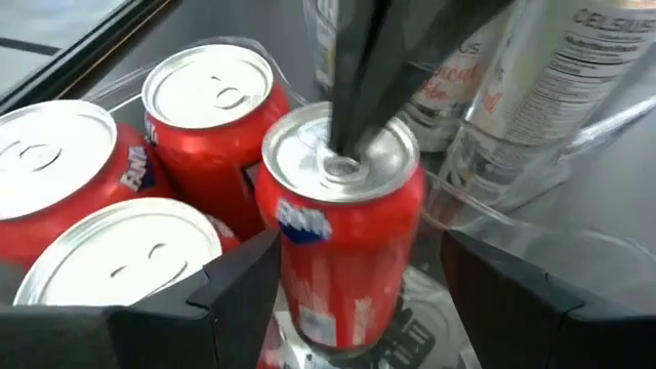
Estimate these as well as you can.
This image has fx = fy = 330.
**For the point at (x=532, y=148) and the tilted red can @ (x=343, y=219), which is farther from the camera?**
the point at (x=532, y=148)

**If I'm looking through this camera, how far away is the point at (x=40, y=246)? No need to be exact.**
0.11 metres

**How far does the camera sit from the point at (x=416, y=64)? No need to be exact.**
0.09 metres

